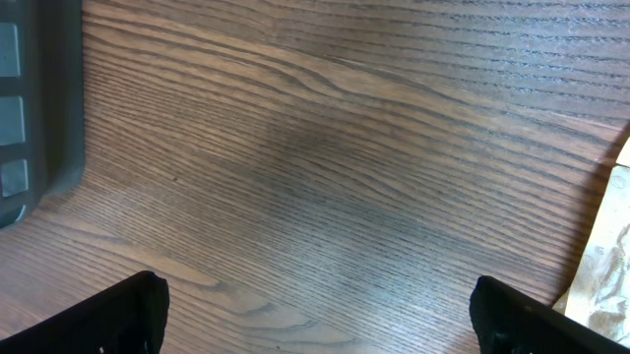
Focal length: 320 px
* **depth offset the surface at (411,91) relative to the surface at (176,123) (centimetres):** -4.5
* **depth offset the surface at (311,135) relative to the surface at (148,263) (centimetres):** -6.6
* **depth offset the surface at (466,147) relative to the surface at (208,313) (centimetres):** -8.4
